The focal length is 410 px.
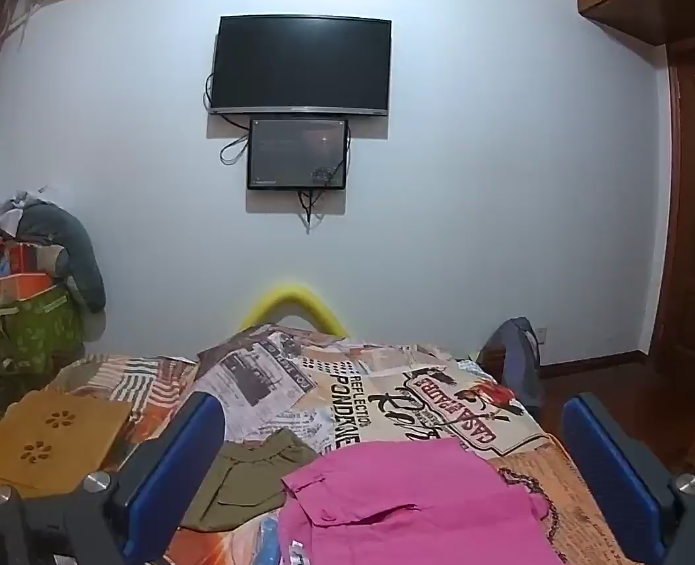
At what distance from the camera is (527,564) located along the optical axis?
0.340 m

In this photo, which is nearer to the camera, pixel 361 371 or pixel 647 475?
pixel 647 475

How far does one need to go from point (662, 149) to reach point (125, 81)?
9.641 ft

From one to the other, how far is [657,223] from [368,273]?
1.831m

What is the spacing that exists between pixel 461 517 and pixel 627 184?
220.6 centimetres

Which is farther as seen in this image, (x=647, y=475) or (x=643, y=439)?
(x=643, y=439)

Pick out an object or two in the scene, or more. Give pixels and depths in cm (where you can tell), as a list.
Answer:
- printed bedspread (443,384): 85.9 cm
- wooden lap tray (34,450)
- cluttered green bin (21,324)

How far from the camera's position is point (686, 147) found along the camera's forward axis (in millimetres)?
1631

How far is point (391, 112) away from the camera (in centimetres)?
163.8

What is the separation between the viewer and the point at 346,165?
5.266 feet

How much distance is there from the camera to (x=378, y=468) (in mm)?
538

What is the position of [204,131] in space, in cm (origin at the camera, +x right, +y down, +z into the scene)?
(-61.8, -63.2, 156.8)

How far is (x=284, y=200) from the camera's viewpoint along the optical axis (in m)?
1.672

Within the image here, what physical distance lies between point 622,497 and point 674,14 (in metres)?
2.388

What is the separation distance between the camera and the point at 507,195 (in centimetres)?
178.3

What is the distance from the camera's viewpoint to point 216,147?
1.589 metres

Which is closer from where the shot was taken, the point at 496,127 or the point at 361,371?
the point at 361,371

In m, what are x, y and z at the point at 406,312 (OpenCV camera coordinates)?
(0.269, 0.137, 1.848)
